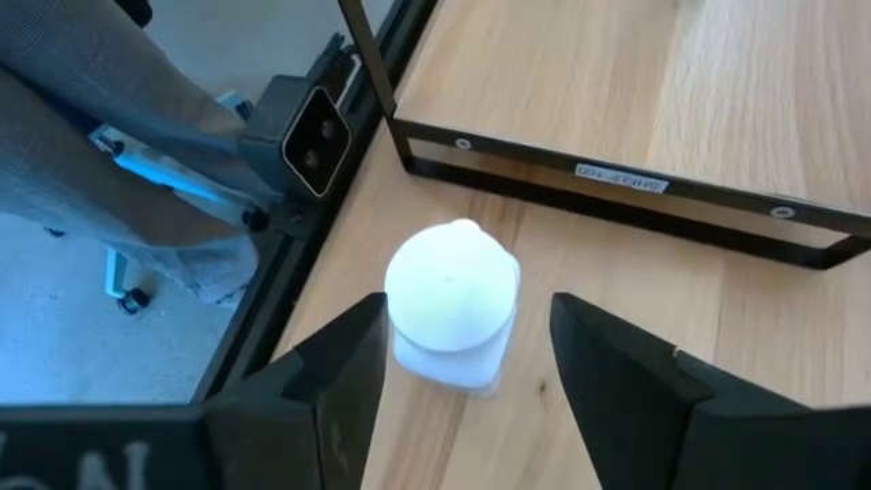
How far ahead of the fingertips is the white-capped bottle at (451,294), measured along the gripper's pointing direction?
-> 16 mm
